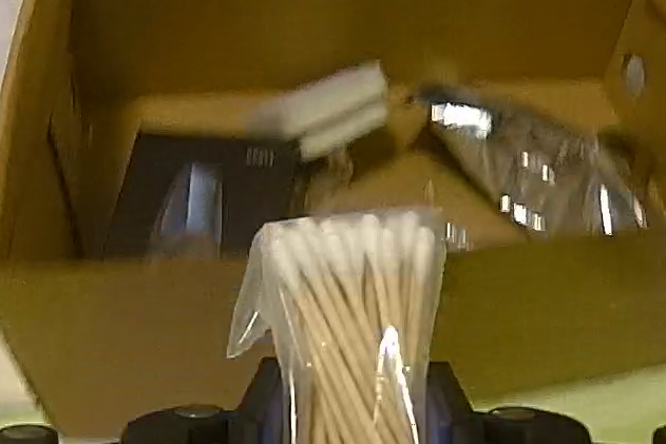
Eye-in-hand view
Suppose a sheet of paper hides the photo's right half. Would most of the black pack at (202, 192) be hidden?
no
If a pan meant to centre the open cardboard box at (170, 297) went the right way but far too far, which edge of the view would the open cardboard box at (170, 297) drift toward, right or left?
right
